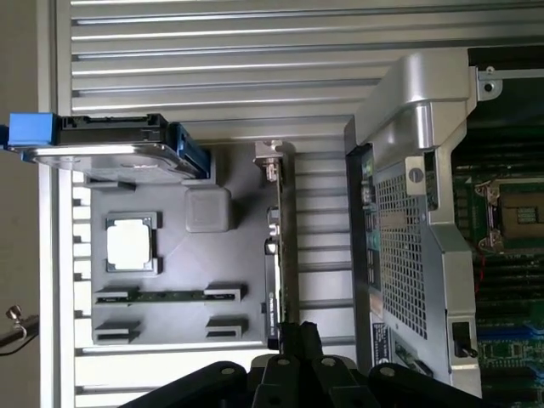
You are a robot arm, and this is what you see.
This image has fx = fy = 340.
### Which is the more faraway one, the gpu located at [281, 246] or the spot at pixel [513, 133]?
spot at pixel [513, 133]

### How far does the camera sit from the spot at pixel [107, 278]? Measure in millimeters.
348

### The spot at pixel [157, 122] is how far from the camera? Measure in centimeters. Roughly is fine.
21

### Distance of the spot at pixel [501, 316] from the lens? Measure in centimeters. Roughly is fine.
33

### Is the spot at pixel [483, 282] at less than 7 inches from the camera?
no

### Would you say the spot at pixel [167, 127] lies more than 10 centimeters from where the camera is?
yes

